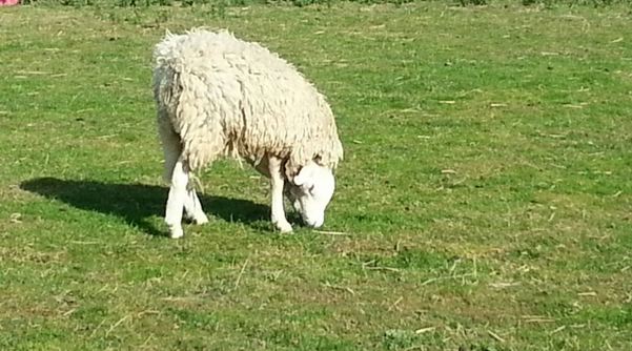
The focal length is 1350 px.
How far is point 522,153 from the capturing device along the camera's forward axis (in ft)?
39.1

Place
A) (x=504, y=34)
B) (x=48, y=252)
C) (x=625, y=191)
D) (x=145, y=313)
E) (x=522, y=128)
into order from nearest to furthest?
1. (x=145, y=313)
2. (x=48, y=252)
3. (x=625, y=191)
4. (x=522, y=128)
5. (x=504, y=34)

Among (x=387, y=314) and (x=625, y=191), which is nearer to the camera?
(x=387, y=314)

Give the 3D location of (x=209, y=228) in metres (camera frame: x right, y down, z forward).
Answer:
(-0.75, 0.37, 9.54)

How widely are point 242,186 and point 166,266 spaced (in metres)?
2.45

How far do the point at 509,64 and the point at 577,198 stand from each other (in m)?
6.37

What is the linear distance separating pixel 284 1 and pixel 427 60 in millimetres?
6725

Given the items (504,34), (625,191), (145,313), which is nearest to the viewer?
(145,313)

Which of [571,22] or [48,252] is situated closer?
[48,252]

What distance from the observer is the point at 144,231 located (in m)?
9.43

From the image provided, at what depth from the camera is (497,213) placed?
32.4ft

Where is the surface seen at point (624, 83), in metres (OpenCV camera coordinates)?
(3.45, -1.03, 15.13)

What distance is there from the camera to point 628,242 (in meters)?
9.05

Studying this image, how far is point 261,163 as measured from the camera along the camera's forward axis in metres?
9.81

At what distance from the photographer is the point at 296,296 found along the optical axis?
793 cm

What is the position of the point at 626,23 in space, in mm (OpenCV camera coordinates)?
(4585, -2246, 19984)

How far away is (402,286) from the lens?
812cm

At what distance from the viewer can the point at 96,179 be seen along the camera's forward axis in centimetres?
1115

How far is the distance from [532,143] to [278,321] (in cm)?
547

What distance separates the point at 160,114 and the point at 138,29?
10.6 m

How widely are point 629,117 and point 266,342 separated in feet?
23.8

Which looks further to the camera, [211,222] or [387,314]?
[211,222]

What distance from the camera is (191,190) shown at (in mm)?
9672
